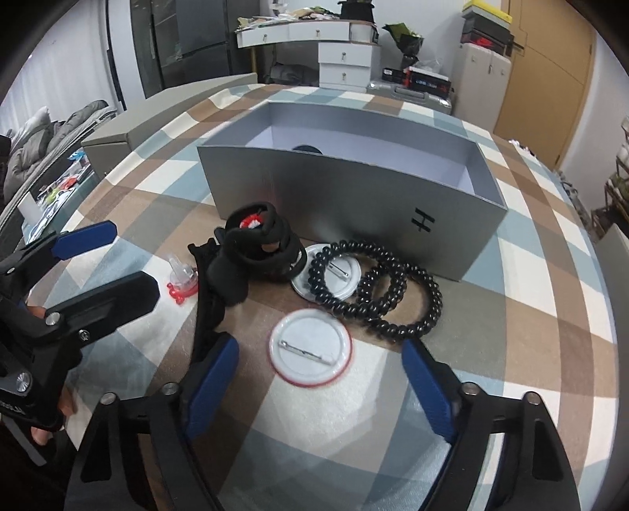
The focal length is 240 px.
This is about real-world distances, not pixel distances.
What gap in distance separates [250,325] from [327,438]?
71 millimetres

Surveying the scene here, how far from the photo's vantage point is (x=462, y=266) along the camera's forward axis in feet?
0.441

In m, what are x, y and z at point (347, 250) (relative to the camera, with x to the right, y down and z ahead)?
(0.015, -0.013, 0.145)

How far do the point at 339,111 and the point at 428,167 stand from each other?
0.090 metres

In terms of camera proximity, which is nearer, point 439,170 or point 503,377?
point 503,377

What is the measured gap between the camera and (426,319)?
12.1 centimetres

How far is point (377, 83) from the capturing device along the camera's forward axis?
3.255ft

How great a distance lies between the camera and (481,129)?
0.359m

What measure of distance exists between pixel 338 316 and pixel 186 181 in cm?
20.8

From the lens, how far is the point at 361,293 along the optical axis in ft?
0.436

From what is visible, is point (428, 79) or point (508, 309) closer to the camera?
point (508, 309)

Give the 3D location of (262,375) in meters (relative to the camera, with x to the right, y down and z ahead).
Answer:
(-0.030, 0.051, 0.111)

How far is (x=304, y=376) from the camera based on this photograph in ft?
0.361

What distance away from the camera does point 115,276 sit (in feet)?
0.465

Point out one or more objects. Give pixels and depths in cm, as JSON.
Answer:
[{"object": "grey open box", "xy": [354, 193], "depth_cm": 11.9}, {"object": "black hair clip", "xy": [236, 275], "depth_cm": 12.2}]

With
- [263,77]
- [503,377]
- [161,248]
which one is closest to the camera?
[503,377]

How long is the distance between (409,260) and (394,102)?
0.432 m

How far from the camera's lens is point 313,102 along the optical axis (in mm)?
361
